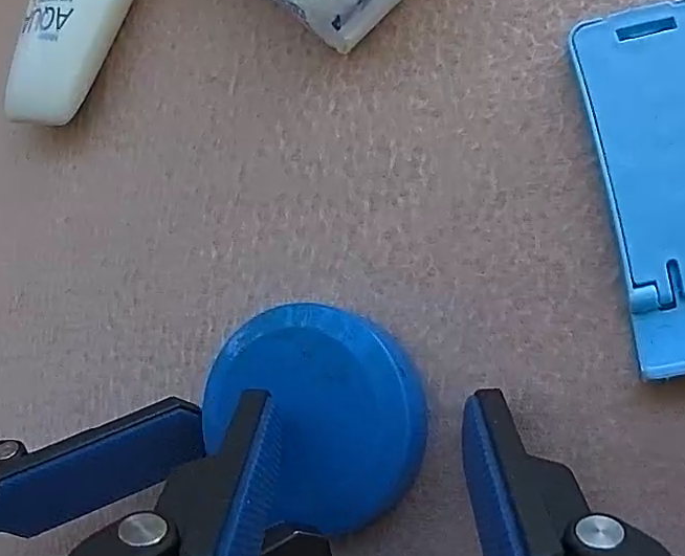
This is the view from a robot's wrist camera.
camera-to-spot at pixel (201, 135) minus camera-to-round blue disc at (346, 438) (inches)?
2 inches

camera-to-spot at pixel (512, 120) minus camera-to-spot at pixel (667, 282) (inches)?
1 inch

Quick one: depth of the spot at pixel (479, 364)?
Options: 1 inch | 5 inches | 2 inches
5 inches

Estimate the real-world distance between the round blue disc at (346, 438) and the spot at pixel (201, 135).
Options: 4 inches | 13 inches | 7 inches
4 inches

depth of the spot at pixel (423, 143)
Options: 6 inches | 3 inches
6 inches

